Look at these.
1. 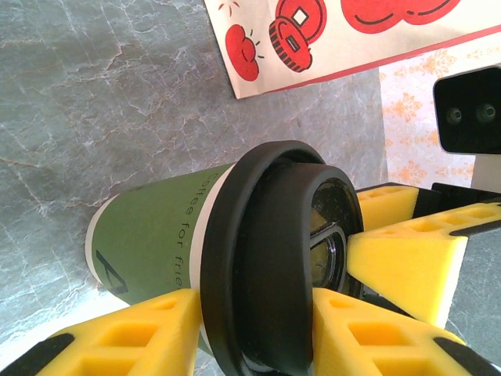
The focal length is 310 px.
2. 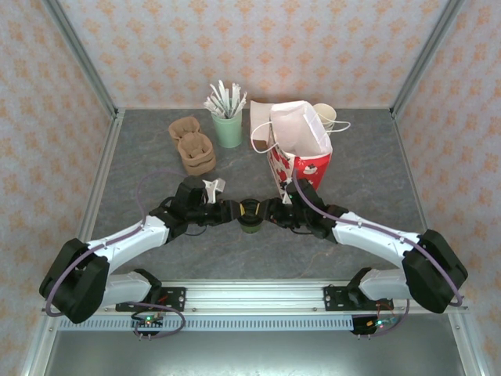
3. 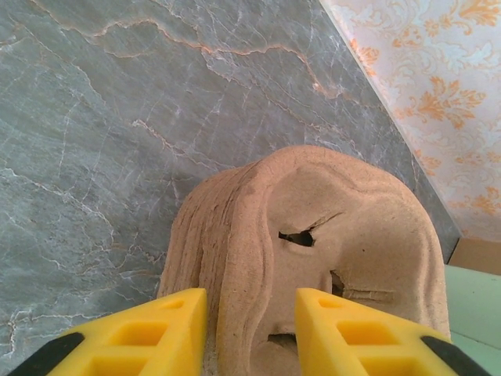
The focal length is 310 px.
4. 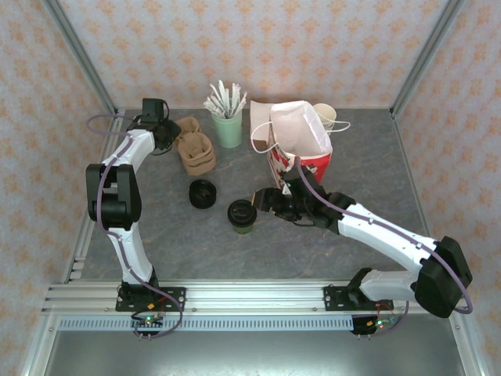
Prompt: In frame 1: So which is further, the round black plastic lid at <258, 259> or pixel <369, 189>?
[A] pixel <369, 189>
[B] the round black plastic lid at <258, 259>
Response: A

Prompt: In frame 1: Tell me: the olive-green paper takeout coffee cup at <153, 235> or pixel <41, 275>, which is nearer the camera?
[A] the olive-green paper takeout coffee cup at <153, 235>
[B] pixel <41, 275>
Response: A

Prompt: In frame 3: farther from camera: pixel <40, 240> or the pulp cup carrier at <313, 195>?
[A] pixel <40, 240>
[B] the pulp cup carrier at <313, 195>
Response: A

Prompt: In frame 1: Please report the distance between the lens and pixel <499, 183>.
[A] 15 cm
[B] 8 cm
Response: A

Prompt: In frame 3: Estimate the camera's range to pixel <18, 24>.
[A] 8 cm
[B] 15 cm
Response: B

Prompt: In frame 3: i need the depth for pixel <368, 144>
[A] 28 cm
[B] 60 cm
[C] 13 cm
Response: A

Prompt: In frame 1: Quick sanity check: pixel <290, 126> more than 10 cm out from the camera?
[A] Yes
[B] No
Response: A

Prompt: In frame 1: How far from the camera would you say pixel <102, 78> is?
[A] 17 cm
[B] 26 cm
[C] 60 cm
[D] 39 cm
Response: A

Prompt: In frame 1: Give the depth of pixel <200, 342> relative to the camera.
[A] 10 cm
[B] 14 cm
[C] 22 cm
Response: A

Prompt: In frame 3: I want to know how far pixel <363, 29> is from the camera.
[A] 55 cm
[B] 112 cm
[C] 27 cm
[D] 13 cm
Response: C

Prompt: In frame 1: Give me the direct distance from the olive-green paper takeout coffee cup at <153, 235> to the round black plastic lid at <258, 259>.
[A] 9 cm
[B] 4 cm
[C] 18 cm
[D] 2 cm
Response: B

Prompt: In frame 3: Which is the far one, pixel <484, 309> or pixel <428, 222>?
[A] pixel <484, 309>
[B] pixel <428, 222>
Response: A

